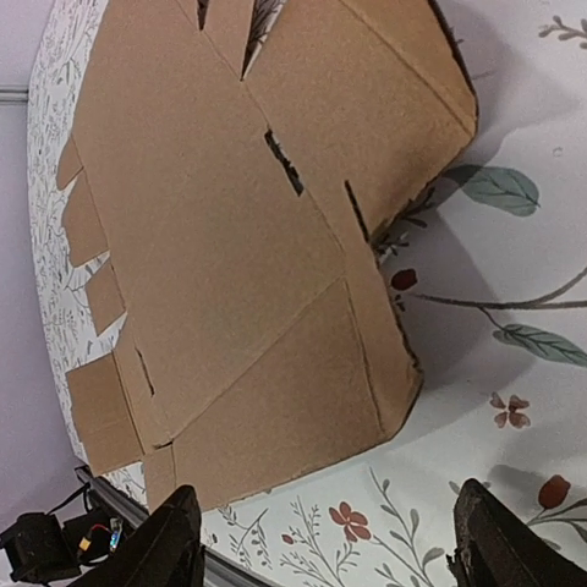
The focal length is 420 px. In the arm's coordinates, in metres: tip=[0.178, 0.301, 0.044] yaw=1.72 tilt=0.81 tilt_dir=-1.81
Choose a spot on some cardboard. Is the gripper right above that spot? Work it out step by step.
Cardboard: at (237, 192)
Where the gripper would land: (408, 451)
Gap right in the picture: about -0.076 m
Gap up in the picture: about 0.081 m
Picture right, in the arm's axes = (cos(yaw), sin(yaw)) = (cos(1.72), sin(1.72)) = (-0.149, 0.989)
Picture up, in the arm's axes = (-sin(yaw), cos(yaw)) = (-0.989, -0.149)
Move = gap right * picture right + gap up * picture up = -0.076 * (-0.149, 0.989) + 0.081 * (-0.989, -0.149) = (-0.069, -0.087) m
Target = tip + move = (0.178, 0.301) + (-0.069, -0.087) = (0.109, 0.214) m
Distance to move = sqrt((-0.069)^2 + (-0.087)^2) = 0.111 m
Lined up (within 0.02 m)? 0.111 >= 0.02, so no
